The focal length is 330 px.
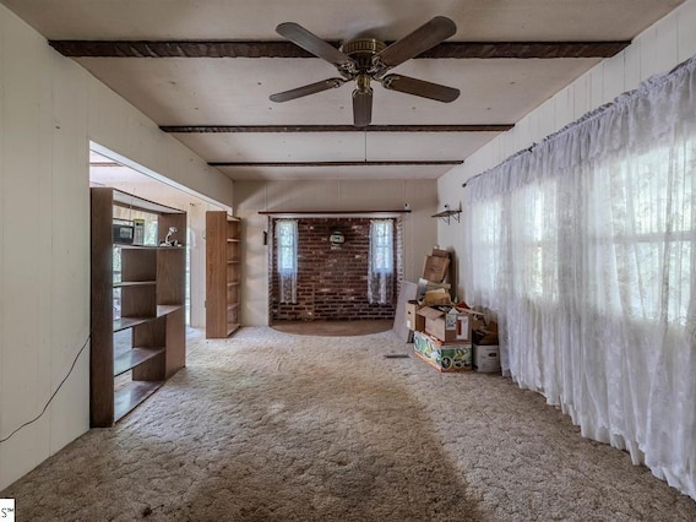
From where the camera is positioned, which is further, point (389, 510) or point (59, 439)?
point (59, 439)

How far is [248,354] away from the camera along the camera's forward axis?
3968 mm

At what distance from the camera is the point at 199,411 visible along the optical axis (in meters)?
2.52

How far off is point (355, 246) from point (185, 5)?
485cm

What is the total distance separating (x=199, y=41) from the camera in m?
1.91

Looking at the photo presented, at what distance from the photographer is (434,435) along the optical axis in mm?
2221

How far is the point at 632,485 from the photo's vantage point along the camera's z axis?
1.77 meters

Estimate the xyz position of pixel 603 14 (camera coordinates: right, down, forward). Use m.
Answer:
(1.33, -1.29, 1.79)

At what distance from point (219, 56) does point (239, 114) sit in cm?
91

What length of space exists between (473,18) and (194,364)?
3.85 m

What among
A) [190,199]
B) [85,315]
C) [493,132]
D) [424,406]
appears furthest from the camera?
[190,199]

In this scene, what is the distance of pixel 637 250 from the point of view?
1.87m

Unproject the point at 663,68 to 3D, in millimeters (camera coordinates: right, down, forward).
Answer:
(1670, -1023, 1824)

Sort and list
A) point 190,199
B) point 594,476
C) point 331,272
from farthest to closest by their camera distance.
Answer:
point 331,272, point 190,199, point 594,476

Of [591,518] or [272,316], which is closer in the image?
[591,518]

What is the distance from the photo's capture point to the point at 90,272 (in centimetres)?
228

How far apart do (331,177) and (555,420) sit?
4.25 meters

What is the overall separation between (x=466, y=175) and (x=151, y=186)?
4796 mm

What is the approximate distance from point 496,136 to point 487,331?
208cm

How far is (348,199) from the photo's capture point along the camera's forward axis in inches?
219

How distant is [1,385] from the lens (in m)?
1.63

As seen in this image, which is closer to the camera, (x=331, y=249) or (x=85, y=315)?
(x=85, y=315)

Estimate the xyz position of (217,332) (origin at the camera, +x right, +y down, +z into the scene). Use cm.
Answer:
(-189, 104, 473)
